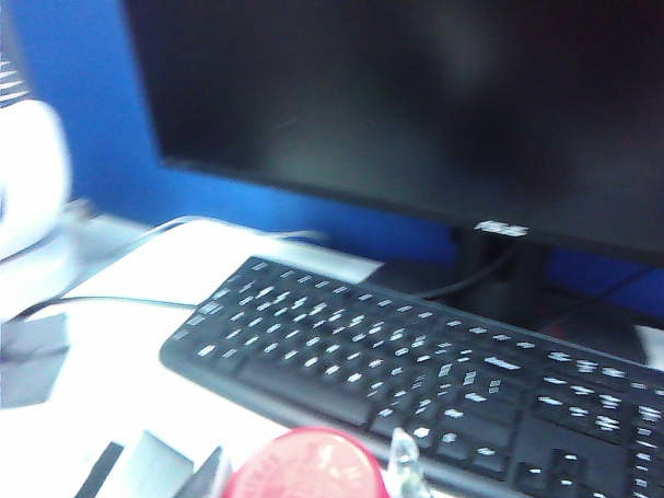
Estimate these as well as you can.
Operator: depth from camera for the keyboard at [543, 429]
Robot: Around 0.346 m
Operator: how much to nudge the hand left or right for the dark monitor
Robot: Right: 0.116 m
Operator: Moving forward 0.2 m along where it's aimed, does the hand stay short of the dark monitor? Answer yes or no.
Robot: Yes
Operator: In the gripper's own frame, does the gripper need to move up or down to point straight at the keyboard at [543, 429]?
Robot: Down
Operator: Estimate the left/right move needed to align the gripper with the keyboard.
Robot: Right: 0.134 m
